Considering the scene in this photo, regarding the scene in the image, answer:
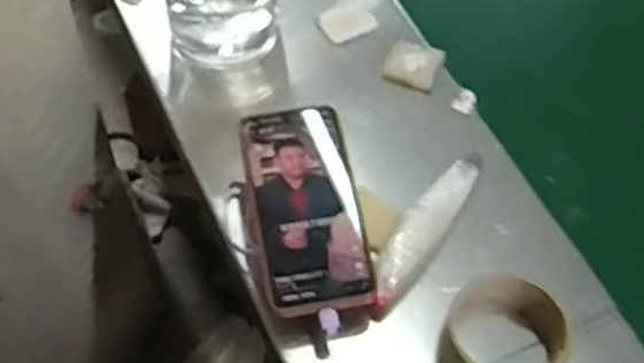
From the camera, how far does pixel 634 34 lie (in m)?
0.852

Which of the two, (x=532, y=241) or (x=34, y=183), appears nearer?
(x=532, y=241)

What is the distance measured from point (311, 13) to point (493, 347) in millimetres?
344

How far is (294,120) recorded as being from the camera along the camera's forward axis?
586mm

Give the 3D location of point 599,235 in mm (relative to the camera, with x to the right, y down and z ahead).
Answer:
(285, 56, 794)

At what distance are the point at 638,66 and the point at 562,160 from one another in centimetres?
12.6

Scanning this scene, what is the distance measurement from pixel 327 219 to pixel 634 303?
367 mm

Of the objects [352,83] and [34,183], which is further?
[34,183]

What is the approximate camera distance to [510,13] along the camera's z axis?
3.037ft

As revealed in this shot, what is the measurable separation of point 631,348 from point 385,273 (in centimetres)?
18.2

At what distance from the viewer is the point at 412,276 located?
1.839ft

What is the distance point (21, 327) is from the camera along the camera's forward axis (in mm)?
932

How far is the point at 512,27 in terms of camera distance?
3.018ft

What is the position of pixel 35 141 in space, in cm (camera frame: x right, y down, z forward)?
(-27.7, -3.8, 73.8)

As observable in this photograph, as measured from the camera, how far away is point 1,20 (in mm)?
625

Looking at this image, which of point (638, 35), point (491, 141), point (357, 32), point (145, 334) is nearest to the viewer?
point (491, 141)

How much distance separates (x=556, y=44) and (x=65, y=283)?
2.098 ft

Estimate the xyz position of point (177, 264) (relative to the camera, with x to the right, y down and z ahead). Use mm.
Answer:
(-251, 144, 1318)

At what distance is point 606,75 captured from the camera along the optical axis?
33.47 inches

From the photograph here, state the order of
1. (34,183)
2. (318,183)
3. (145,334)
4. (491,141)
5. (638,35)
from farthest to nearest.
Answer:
(145,334) > (638,35) > (34,183) > (491,141) > (318,183)

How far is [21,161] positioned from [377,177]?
35.3 centimetres

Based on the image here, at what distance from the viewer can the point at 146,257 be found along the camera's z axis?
1205 mm

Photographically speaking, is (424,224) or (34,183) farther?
(34,183)
